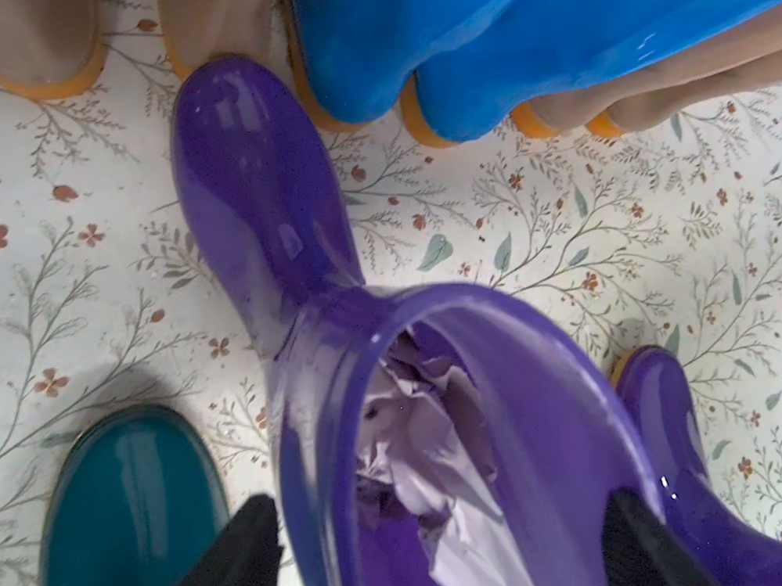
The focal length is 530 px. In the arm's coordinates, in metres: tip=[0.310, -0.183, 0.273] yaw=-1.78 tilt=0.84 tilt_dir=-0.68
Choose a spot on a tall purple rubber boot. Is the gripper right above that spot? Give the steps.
Tall purple rubber boot: pixel (258, 187)
Going straight down, the gripper lands at: (245, 408)
Error right in the picture ≈ -0.013 m (measured parallel to the ground, though from here the point appears right of the landing spot)
Error up in the picture ≈ 0.106 m
Picture right, in the arm's axes = (cos(yaw), sin(yaw)) = (cos(-1.78), sin(-1.78)) = (-0.208, -0.978)
Picture up, in the arm's axes = (-sin(yaw), cos(yaw)) = (0.978, -0.208)
Move = error right * picture right + error up * picture up = -0.013 * (-0.208, -0.978) + 0.106 * (0.978, -0.208) = (0.106, -0.009) m
Goal = tip + move = (0.310, -0.183) + (0.106, -0.009) = (0.416, -0.192) m
Length of the move = sqrt(0.106^2 + (-0.009)^2) = 0.106 m
Lined up (within 0.02 m)? 0.106 >= 0.02, so no
